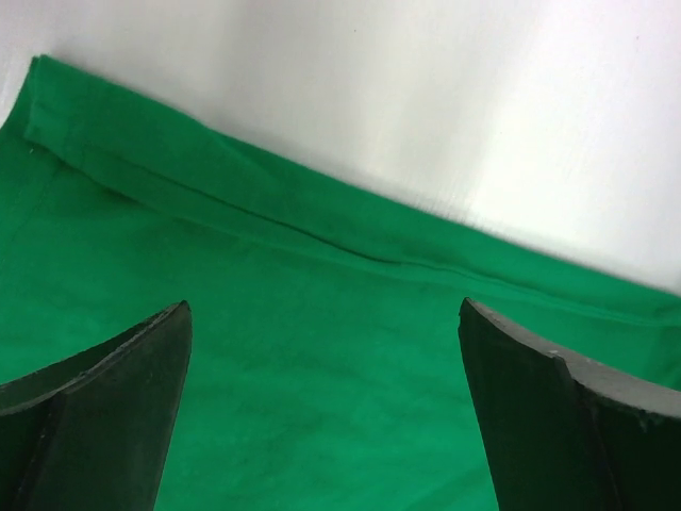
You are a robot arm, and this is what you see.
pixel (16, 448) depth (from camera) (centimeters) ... 6.4
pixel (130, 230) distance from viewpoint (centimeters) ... 17.2
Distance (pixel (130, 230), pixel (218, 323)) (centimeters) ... 5.2
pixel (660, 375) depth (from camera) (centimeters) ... 32.1
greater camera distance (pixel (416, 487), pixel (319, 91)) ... pixel (416, 487)
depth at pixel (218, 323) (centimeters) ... 19.5
